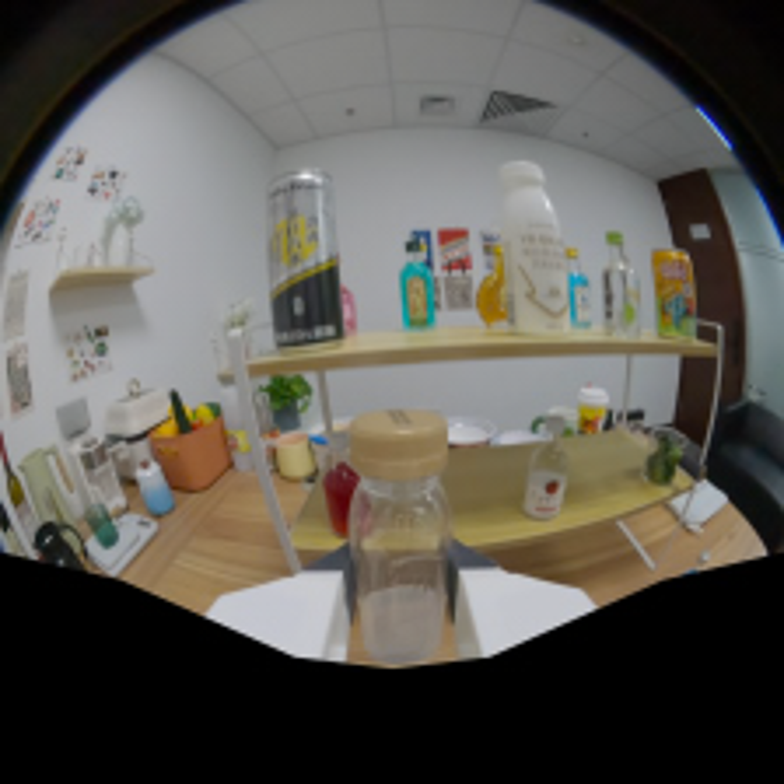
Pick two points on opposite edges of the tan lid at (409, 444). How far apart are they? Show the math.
Physical size ≈ 3.0 cm
Endpoints: (351, 444), (446, 444)
Apparent size = 446 − 351 = 95 px
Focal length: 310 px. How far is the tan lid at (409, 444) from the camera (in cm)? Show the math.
Distance = focal length × physical size ÷ apparent size = 310 × 3.0 ÷ 95 = 9.8 cm
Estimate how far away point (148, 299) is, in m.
0.793
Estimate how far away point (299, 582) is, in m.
0.083
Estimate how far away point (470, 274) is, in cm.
187.8
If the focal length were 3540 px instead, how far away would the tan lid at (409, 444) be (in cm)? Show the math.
Distance = focal length × physical size ÷ apparent size = 3540 × 3.0 ÷ 95 = 111.8 cm
